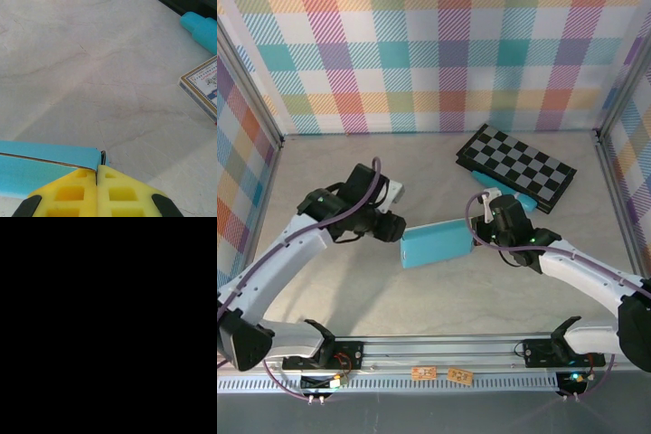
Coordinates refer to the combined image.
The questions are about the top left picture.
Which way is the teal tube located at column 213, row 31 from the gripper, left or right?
right
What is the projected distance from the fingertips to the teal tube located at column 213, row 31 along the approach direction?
0.184 m
